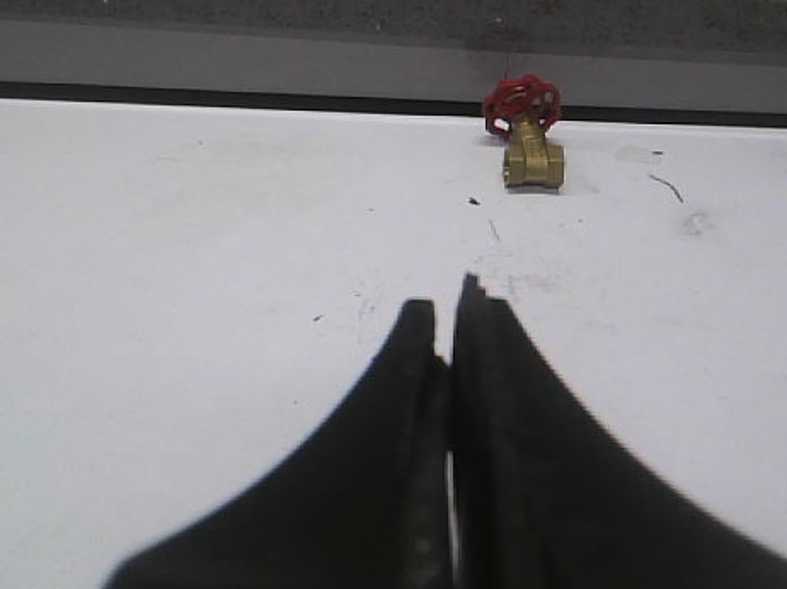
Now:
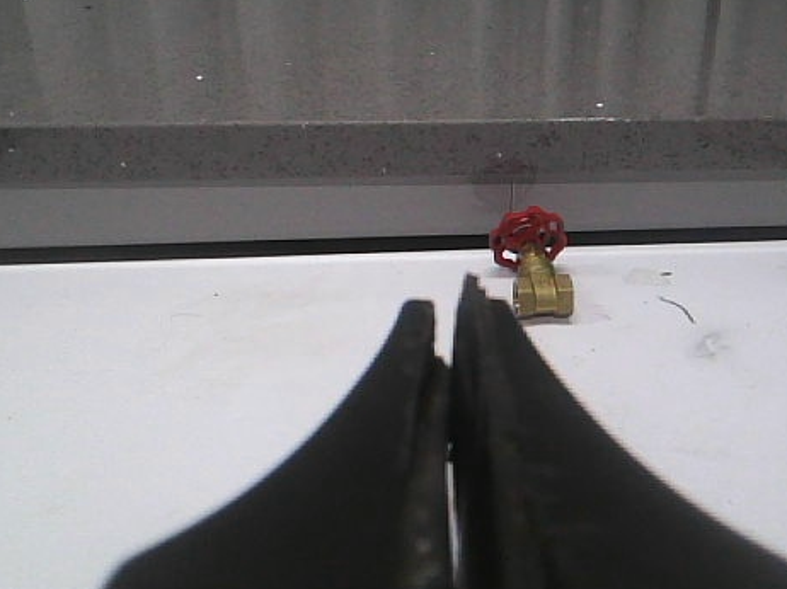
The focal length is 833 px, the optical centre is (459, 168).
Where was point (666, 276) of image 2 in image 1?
[658, 155]
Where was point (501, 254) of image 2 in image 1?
[493, 122]
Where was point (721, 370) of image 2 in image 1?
[705, 247]
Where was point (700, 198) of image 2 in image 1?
[700, 79]
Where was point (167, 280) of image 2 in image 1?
[150, 124]
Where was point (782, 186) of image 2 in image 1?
[784, 72]
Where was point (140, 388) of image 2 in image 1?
[122, 228]
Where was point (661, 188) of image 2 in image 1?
[661, 66]
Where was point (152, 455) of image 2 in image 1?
[134, 292]
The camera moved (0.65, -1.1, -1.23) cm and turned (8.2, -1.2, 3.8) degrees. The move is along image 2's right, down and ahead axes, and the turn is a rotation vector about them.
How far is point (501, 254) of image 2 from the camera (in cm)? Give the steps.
Match in image 1: (493, 122)
Lens distortion: small
With the camera's turn undone = (493, 122) rotated by (-8.2, 1.2, -3.8) degrees = (511, 239)
Shift in y = 239 − 254 = -15 px
Pixels from centre = 239 − 168 = 71 px
Depth = (focal length × move down − pixels from centre × move ahead) / shift = (833 × (-1.1) − 71 × (-1.23)) / (-15) = (-916.3 − (-87.33)) / (-15) = -828.97 / (-15) = 55.3 cm
